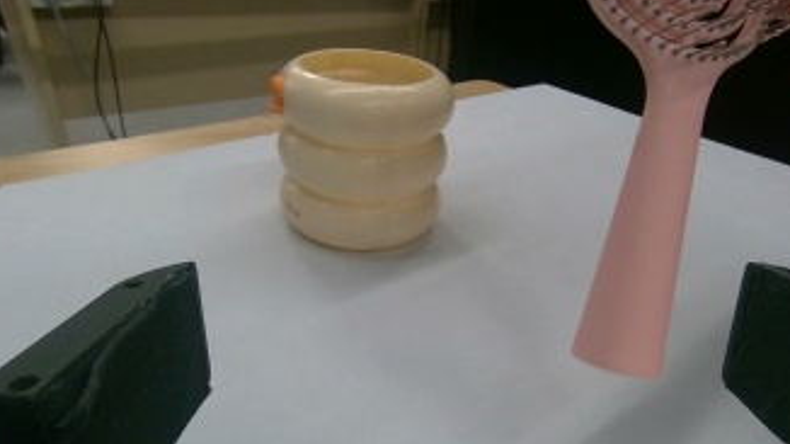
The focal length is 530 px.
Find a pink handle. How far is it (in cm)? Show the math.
Location: (626, 321)
Edges: (615, 369), (666, 80)
Size in the image = √((666 - 615)² + (369 - 80)²) = 293 px
Physical size ≈ 10.1 cm
Distance from the camera = focal length · physical size / size in the image = 530 · 10.1 / 293 = 18.3 cm
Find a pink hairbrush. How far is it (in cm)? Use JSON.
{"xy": [689, 23], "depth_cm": 17.0}
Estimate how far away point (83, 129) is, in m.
1.412
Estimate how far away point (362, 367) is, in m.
0.247
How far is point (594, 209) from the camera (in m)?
0.403
